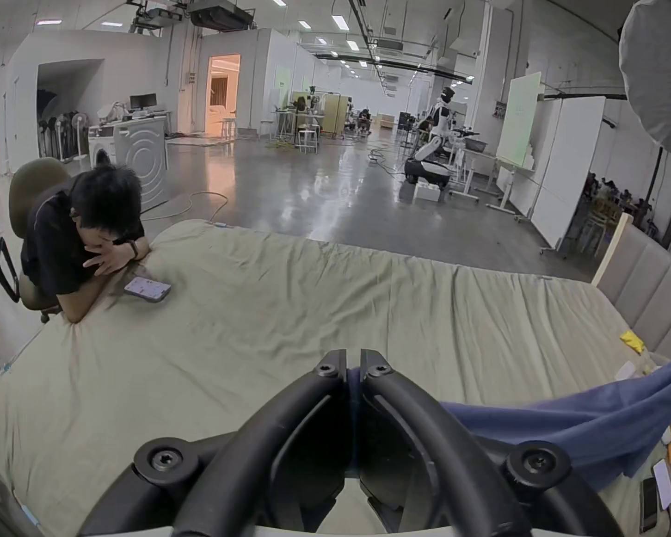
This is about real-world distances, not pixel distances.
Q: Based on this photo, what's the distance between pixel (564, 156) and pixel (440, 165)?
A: 1.89m
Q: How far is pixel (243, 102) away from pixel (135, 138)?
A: 5.23m
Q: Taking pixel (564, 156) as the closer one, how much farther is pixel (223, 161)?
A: 1.89m
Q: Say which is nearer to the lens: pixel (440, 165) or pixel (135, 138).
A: pixel (135, 138)
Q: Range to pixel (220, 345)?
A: 0.54m
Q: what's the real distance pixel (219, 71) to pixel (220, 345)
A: 7.88m
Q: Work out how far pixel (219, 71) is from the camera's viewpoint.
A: 5.38m
